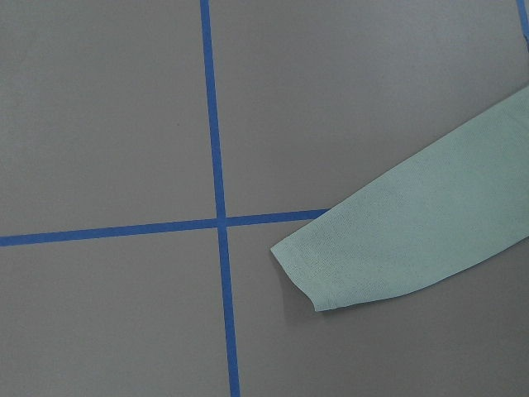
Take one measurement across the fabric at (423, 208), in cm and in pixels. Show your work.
Real size ≈ 13.7 cm
Edges: (397, 165), (462, 270)
Apparent size = √((462 − 397)² + (270 − 165)²) = 123 px
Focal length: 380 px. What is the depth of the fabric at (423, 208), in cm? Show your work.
Distance from the camera = focal length × real size ÷ apparent size = 380 × 13.7 ÷ 123 = 42.3 cm
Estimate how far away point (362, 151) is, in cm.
44.2
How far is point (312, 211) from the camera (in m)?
0.43
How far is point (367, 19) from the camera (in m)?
0.46
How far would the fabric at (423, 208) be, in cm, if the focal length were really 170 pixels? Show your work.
Distance from the camera = focal length × real size ÷ apparent size = 170 × 13.7 ÷ 123 = 18.9 cm
